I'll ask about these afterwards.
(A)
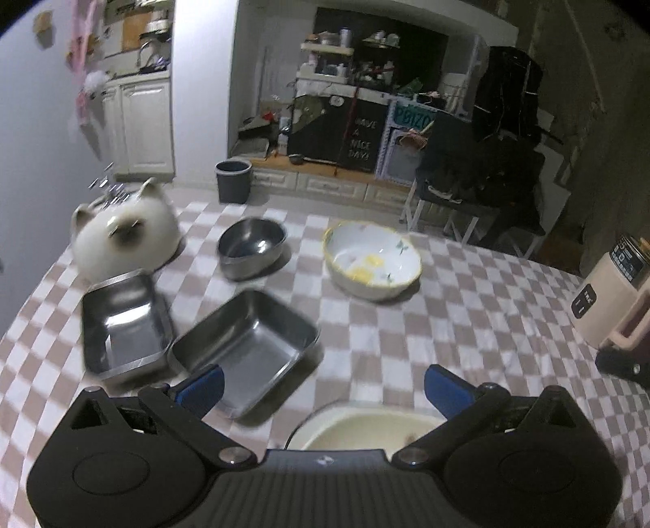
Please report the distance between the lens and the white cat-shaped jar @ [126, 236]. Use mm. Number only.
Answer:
313
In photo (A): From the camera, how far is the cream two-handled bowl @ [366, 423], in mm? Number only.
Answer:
223
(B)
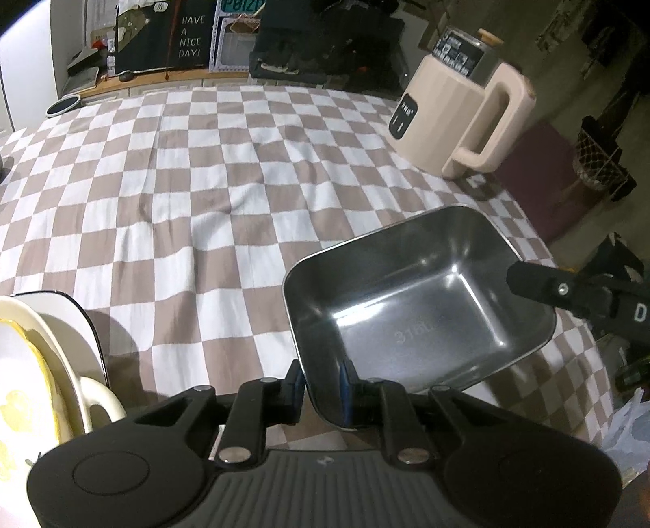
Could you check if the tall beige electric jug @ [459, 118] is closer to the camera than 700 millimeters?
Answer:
Yes
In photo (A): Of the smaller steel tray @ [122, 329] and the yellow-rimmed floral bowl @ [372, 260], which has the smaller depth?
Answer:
smaller steel tray
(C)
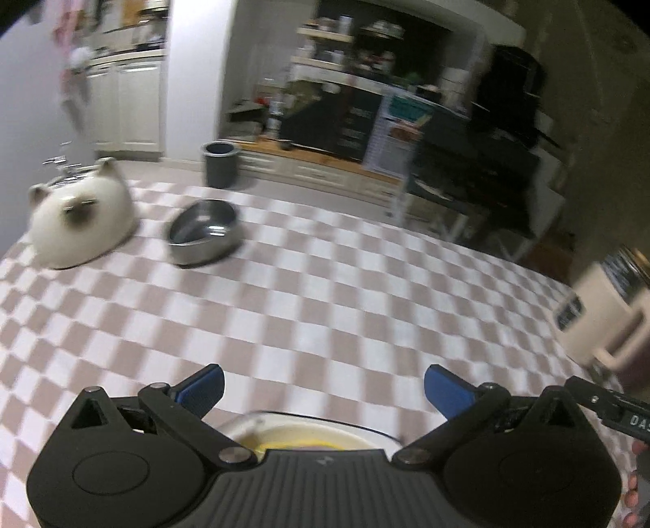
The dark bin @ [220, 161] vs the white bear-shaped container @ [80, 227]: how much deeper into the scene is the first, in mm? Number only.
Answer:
1356
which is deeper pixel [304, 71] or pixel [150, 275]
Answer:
pixel [304, 71]
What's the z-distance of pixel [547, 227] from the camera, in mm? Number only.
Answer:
1838
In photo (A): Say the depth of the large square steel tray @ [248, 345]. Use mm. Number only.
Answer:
320
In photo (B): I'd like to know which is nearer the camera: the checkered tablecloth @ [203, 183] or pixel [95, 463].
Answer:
pixel [95, 463]
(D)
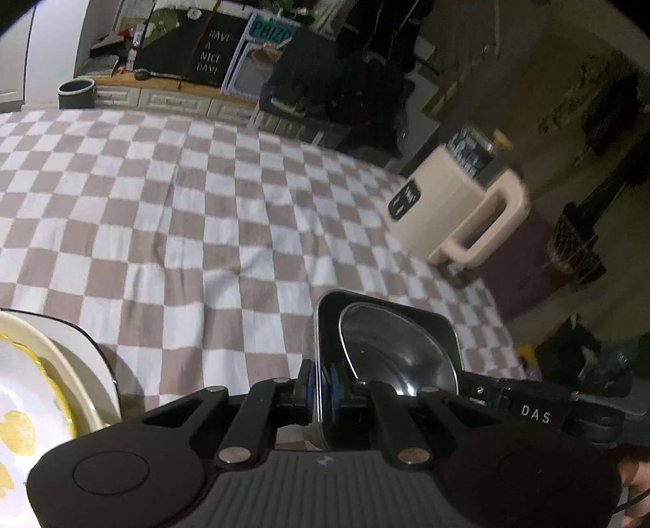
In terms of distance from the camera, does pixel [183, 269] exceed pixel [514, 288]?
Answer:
No
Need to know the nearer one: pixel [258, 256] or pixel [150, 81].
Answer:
pixel [258, 256]
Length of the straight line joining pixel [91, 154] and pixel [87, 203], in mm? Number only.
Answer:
90
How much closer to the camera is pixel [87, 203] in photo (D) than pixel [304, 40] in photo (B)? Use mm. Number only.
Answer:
923
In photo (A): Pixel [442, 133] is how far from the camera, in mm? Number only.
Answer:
1461
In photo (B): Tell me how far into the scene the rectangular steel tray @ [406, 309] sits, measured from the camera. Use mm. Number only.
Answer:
209
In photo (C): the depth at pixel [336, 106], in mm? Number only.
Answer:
1568
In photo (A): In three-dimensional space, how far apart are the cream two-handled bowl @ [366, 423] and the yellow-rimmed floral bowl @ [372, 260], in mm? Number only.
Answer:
277
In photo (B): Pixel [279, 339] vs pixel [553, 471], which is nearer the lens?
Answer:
pixel [553, 471]
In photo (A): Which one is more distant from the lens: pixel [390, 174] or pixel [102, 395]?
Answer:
pixel [390, 174]
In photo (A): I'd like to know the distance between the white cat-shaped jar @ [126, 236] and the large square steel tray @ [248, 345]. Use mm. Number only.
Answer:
206
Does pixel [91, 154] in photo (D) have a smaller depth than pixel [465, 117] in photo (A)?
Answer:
Yes
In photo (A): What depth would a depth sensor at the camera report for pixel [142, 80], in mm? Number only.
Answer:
1349
